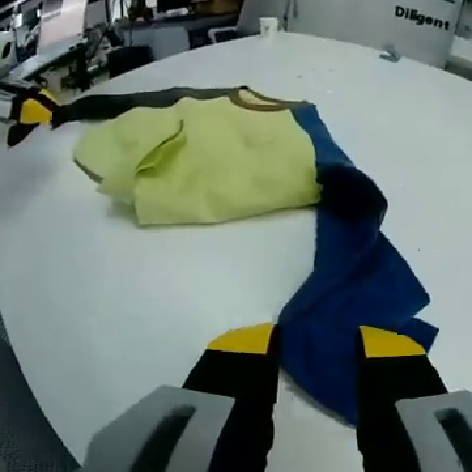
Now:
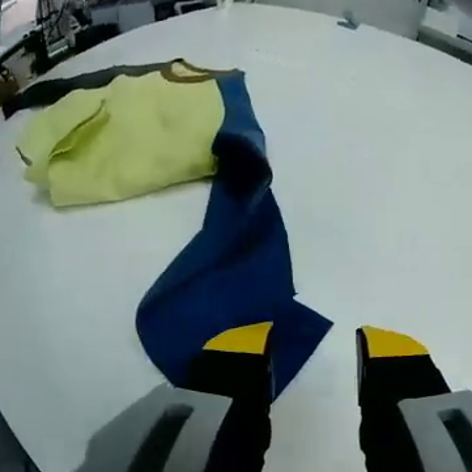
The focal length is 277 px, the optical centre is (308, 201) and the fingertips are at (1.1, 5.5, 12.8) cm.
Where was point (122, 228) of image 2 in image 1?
[228, 250]
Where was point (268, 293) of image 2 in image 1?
[395, 320]
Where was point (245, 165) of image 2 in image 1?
[355, 195]
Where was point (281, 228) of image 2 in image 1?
[399, 260]
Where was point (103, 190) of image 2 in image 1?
[198, 211]
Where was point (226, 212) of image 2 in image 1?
[341, 241]
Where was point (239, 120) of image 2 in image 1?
[328, 151]
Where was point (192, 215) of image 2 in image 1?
[304, 240]
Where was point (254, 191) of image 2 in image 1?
[370, 221]
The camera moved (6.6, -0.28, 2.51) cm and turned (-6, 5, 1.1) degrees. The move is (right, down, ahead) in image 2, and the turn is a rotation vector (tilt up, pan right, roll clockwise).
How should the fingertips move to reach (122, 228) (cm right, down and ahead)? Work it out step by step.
Match in image 1: (228, 250)
Lens distortion: too large to triangulate
Estimated depth ≈ 18.1 cm
Right of the camera ≈ -14.6 cm
Down from the camera ≈ 2.1 cm
From the fingertips = (right, down, depth) - fingertips = (-14.6, 2.1, 18.1) - (1.1, 5.5, 12.8) = (-15.7, -3.4, 5.3) cm
Between the fingers? no
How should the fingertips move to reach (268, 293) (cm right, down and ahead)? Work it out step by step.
Match in image 1: (395, 320)
Lens distortion: too large to triangulate
Estimated depth ≈ 16.7 cm
Right of the camera ≈ -2.5 cm
Down from the camera ≈ 5.8 cm
From the fingertips = (right, down, depth) - fingertips = (-2.5, 5.8, 16.7) - (1.1, 5.5, 12.8) = (-3.6, 0.3, 3.9) cm
Between the fingers? no
